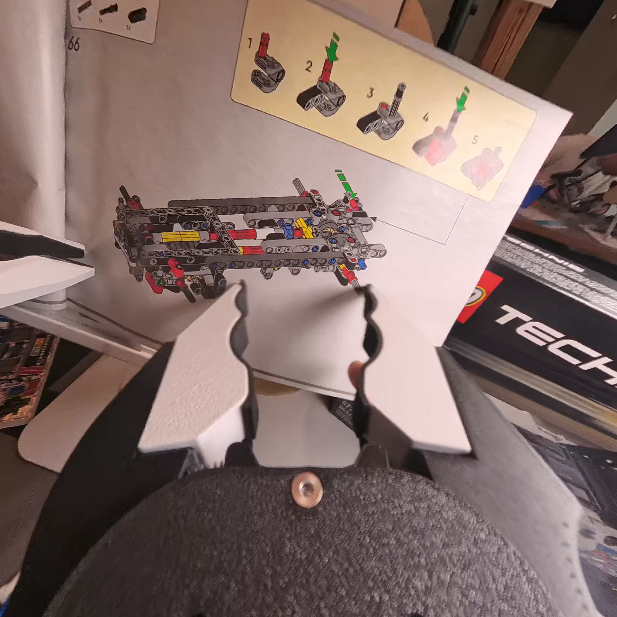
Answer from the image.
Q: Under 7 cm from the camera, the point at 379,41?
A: no
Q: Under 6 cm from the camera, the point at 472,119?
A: no
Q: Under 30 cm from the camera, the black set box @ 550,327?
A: yes
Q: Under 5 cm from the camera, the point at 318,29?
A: no
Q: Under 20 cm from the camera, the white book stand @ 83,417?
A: no
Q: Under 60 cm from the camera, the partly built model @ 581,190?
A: no
